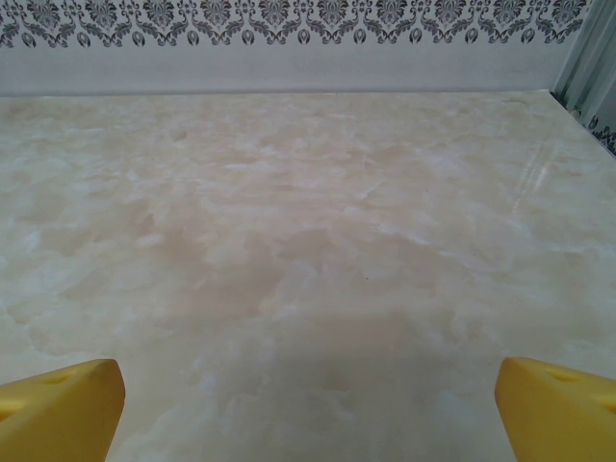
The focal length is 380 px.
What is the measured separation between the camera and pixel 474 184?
0.946 feet

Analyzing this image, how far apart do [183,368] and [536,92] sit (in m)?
0.43

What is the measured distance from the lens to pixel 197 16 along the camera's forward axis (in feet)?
1.28

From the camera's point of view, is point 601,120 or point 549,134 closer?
point 549,134

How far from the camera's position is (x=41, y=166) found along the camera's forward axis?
311 millimetres

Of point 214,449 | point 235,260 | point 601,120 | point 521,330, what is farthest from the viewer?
point 601,120

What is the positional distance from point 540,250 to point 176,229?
239 millimetres

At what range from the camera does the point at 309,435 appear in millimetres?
165

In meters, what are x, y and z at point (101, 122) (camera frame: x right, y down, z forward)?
(-0.199, -0.108, 0.361)

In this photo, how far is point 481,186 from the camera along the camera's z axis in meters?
0.29

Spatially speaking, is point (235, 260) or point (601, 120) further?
point (601, 120)

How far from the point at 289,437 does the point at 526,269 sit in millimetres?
170

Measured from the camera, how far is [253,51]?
0.41 metres

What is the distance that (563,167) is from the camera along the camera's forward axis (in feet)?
0.99

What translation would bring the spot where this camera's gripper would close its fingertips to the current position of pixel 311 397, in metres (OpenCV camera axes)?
(0.001, 0.041, 0.083)

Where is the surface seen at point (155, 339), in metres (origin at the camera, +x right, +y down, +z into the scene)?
(-0.081, 0.055, 0.199)

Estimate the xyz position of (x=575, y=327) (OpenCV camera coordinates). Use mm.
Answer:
(143, 50, 201)

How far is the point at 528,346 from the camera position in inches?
7.64

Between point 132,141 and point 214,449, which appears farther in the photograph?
point 132,141

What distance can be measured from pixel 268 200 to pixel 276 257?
0.06 m

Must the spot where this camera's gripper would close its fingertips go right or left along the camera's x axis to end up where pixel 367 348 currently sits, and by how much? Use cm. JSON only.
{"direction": "right", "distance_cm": 3.0}

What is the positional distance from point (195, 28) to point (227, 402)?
380 millimetres

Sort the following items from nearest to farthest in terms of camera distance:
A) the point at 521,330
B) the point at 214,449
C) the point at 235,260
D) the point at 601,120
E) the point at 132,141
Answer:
the point at 214,449, the point at 521,330, the point at 235,260, the point at 132,141, the point at 601,120

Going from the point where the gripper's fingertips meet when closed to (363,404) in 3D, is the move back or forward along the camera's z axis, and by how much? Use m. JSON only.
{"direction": "forward", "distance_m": 0.081}

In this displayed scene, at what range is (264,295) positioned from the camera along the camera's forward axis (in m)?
0.22

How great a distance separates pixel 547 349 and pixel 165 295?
0.21 meters

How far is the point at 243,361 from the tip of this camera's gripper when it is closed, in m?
0.11
